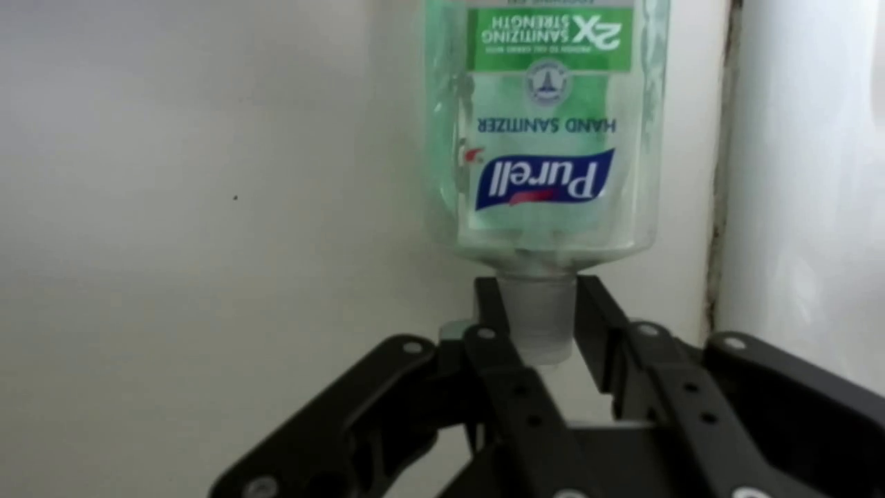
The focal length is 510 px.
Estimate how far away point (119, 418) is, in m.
0.210
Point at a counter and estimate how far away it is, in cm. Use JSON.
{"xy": [207, 243], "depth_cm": 19.9}
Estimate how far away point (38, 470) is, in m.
0.214
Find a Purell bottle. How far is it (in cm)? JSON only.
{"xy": [546, 137], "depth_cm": 13.5}
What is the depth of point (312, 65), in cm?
18.7
